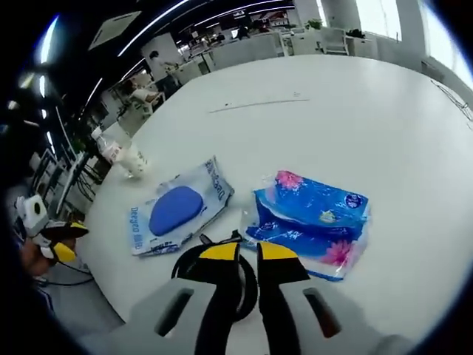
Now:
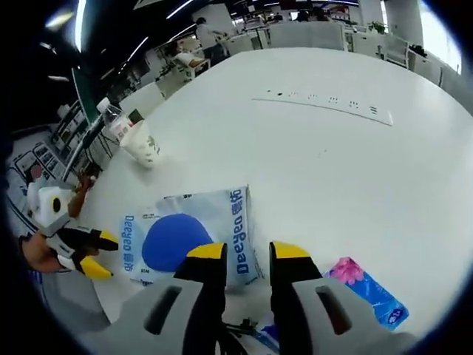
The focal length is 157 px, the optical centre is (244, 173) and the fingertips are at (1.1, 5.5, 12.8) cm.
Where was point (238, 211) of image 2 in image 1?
[212, 170]
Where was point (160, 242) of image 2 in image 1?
[164, 212]
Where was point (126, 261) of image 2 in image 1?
[136, 241]
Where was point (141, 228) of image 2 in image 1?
[145, 214]
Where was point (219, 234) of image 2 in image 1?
[205, 190]
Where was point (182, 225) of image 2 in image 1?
[177, 194]
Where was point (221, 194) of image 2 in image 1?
[199, 167]
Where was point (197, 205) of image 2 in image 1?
[186, 178]
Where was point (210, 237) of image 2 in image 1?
[200, 195]
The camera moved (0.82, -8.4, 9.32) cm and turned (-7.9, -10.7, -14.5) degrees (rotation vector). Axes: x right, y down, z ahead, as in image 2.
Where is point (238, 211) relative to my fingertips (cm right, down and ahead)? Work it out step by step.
Match in image 1: (212, 170)
Lens distortion: small
Corrected for the turn = (212, 170) rotated by (7.9, 10.7, 14.5) degrees = (246, 144)
Parallax in y = 144 - 211 = -67 px
Pixels from centre = 144 - 173 = -29 px
Depth = (focal length * move down - pixels from centre * move ahead) / parallax = (157 * (-8.4) - (-29) * 9.32) / (-67) = (-1318.8 - (-270.28)) / (-67) = -1048.52 / (-67) = 15.6 cm
Right of the camera ~ -0.6 cm
Down from the camera ~ 4.0 cm
Offset = (right, down, depth) - fingertips = (-0.6, 4.0, 15.6) - (1.1, 5.5, 12.8) = (-1.7, -1.5, 2.8) cm
Would closing now pinch that exact spot? no
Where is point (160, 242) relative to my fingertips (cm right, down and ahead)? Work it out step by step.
Match in image 1: (164, 212)
Lens distortion: too large to triangulate
Depth ~ 15.9 cm
Right of the camera ~ -10.3 cm
Down from the camera ~ 8.5 cm
Offset = (right, down, depth) - fingertips = (-10.3, 8.5, 15.9) - (1.1, 5.5, 12.8) = (-11.4, 3.0, 3.1) cm
Would closing now pinch that exact spot? no
